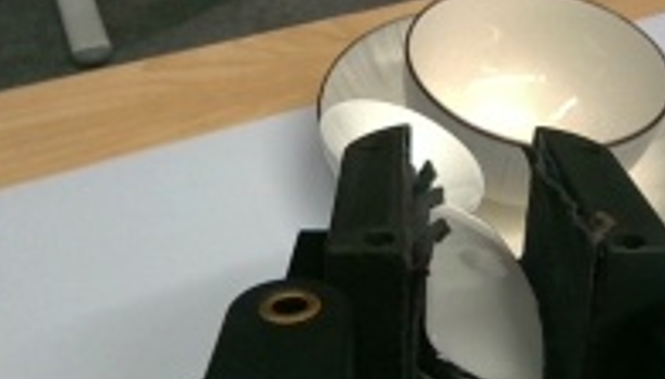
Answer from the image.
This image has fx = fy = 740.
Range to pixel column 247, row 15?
It's 156.4 cm away.
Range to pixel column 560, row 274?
It's 8.8 cm away.
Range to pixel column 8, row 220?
It's 33.3 cm away.
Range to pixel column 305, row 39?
It's 46.7 cm away.
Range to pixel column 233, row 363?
It's 6.7 cm away.
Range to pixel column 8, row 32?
It's 150.4 cm away.
